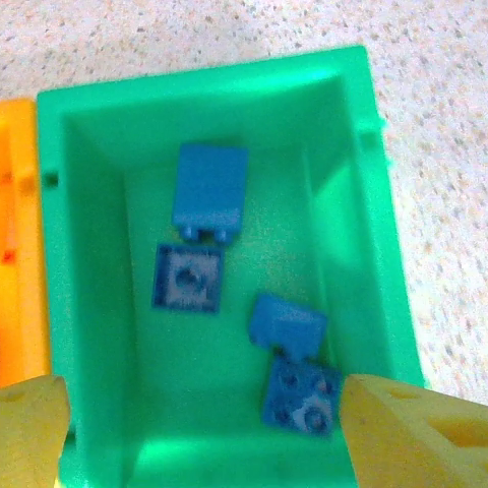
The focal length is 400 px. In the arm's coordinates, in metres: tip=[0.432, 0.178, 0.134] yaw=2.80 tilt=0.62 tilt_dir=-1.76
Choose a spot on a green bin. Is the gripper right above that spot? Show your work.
Green bin: at (369, 203)
Going straight down, the gripper lands at: (226, 348)
Error right in the image ≈ 0.052 m
Error up in the image ≈ 0.054 m
Image right, in the arm's axes = (cos(yaw), sin(yaw)) = (cos(2.80), sin(2.80)) = (-0.942, 0.335)
Image up, in the arm's axes = (-sin(yaw), cos(yaw)) = (-0.335, -0.942)
Move = error right × image right + error up × image up = 0.052 × (-0.942, 0.335) + 0.054 × (-0.335, -0.942) = (-0.067, -0.033) m
Goal = tip + move = (0.432, 0.178) + (-0.067, -0.033) = (0.365, 0.145) m
Length of the move = √((-0.067)² + (-0.033)²) = 0.075 m
Lined up (within 0.02 m)? 0.075 ≥ 0.02, so no
